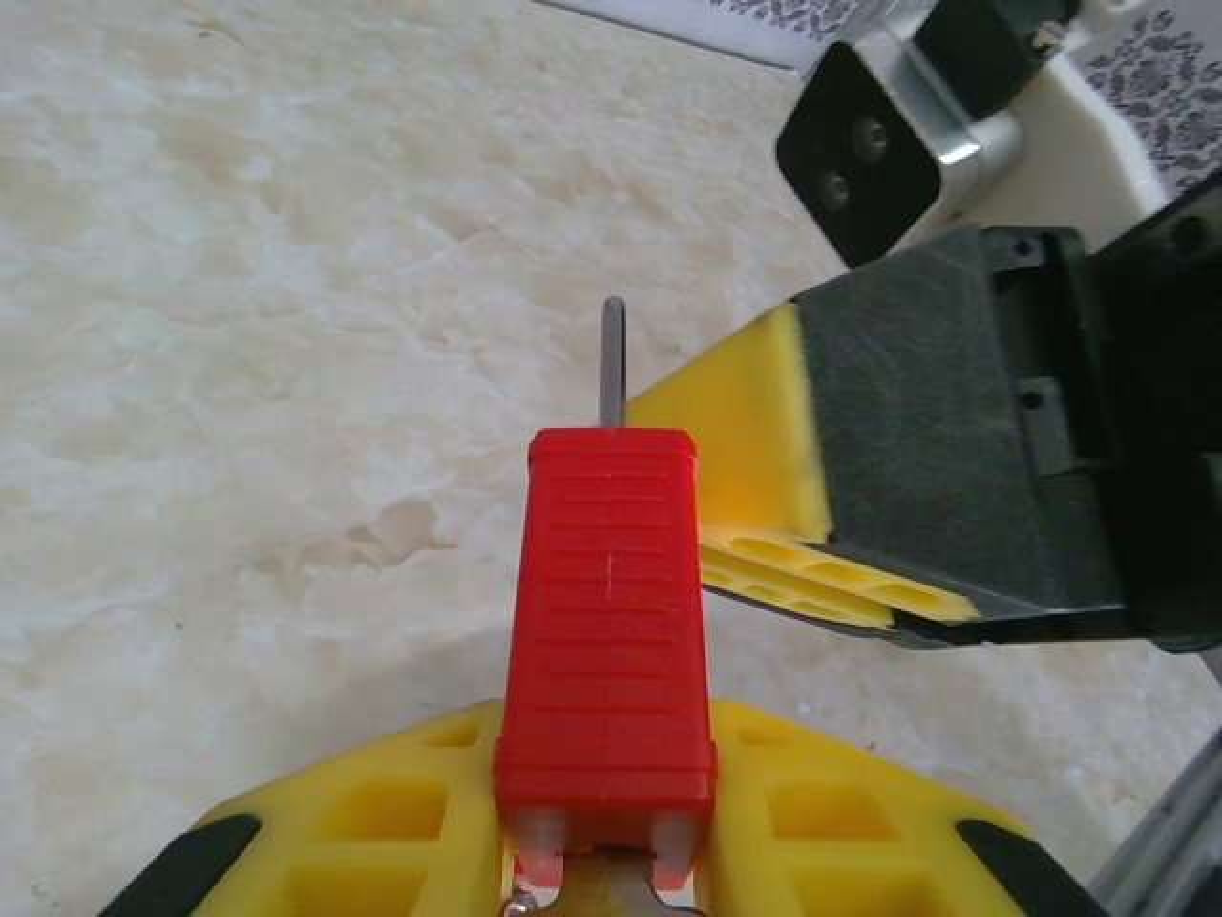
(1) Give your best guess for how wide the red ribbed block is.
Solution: 1.9 cm, roughly.
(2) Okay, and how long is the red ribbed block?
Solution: My estimate is 4.5 cm.
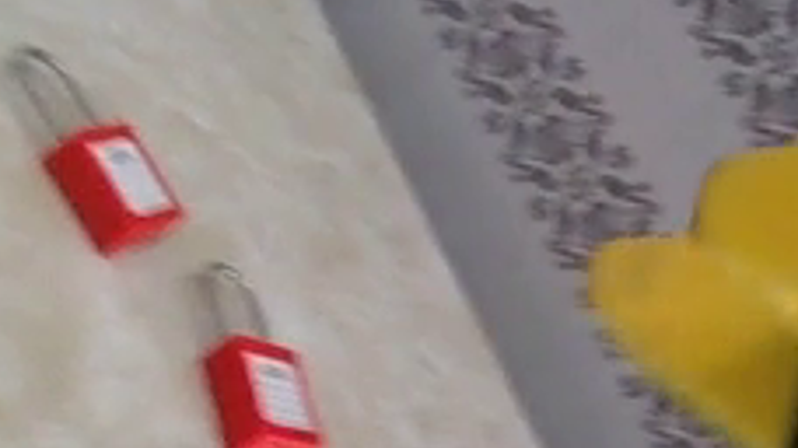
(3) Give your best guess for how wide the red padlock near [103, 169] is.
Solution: 3.4 cm, roughly.
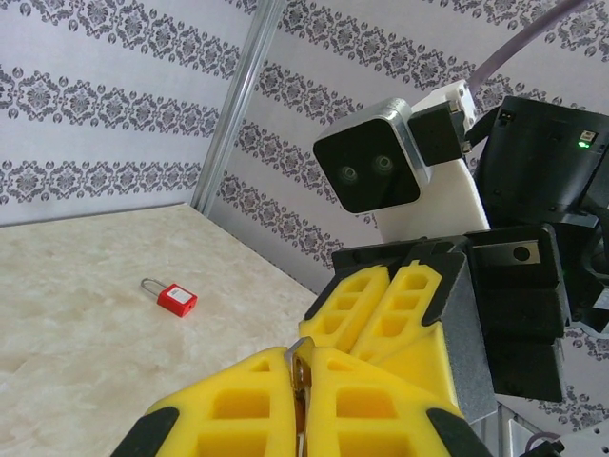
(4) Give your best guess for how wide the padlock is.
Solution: 3.8 cm, roughly.
